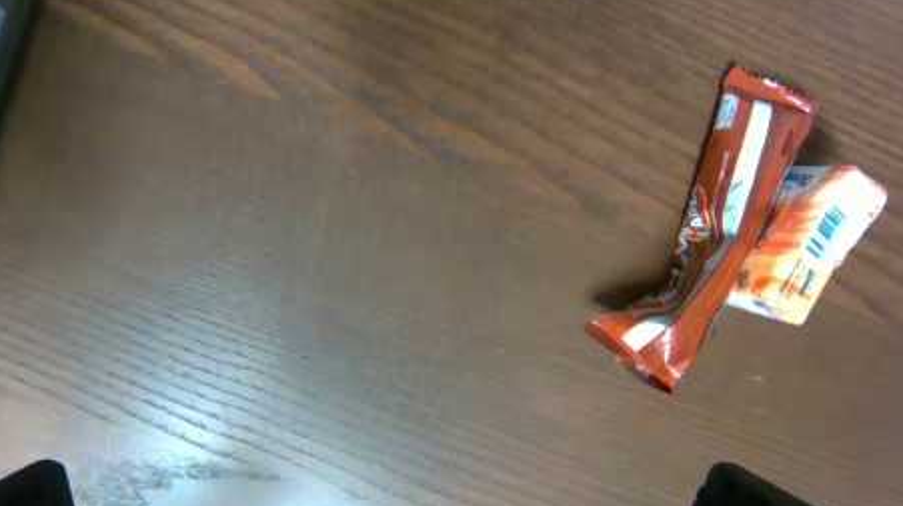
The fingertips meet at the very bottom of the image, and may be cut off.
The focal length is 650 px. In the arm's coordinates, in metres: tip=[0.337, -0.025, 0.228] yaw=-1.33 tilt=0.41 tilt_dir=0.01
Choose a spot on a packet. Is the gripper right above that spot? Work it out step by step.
Packet: at (831, 199)
Where the gripper would land: (330, 307)
Error right in the image ≈ 0.227 m
Error up in the image ≈ 0.057 m
Image right, in the arm's axes = (cos(yaw), sin(yaw)) = (cos(-1.33), sin(-1.33)) = (0.238, -0.971)
Image up, in the arm's axes = (-sin(yaw), cos(yaw)) = (0.971, 0.238)
Move = error right × image right + error up × image up = 0.227 × (0.238, -0.971) + 0.057 × (0.971, 0.238) = (0.109, -0.207) m
New position = tip + move = (0.337, -0.025) + (0.109, -0.207) = (0.446, -0.232) m
Distance to move = √(0.109² + (-0.207)²) = 0.234 m
Lined up (within 0.02 m)? 0.234 ≥ 0.02, so no
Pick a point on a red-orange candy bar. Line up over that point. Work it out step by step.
Red-orange candy bar: at (649, 335)
Where the gripper would land: (330, 307)
Error right in the image ≈ 0.153 m
Error up in the image ≈ -0.008 m
Image right, in the arm's axes = (cos(yaw), sin(yaw)) = (cos(-1.33), sin(-1.33)) = (0.238, -0.971)
Image up, in the arm's axes = (-sin(yaw), cos(yaw)) = (0.971, 0.238)
Move = error right × image right + error up × image up = 0.153 × (0.238, -0.971) + (-0.008) × (0.971, 0.238) = (0.029, -0.150) m
New position = tip + move = (0.337, -0.025) + (0.029, -0.150) = (0.366, -0.175) m
Distance to move = √(0.029² + (-0.150)²) = 0.153 m
Already lined up (within 0.02 m)? 0.153 ≥ 0.02, so no
